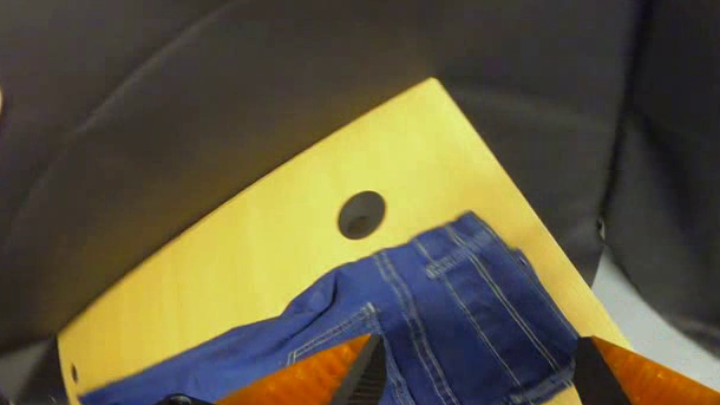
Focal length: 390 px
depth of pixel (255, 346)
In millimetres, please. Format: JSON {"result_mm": 324}
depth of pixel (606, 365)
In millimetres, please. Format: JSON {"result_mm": 97}
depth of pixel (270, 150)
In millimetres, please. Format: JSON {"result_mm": 443}
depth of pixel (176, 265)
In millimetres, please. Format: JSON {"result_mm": 485}
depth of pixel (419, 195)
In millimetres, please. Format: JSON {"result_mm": 363}
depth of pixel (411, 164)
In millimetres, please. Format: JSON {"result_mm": 389}
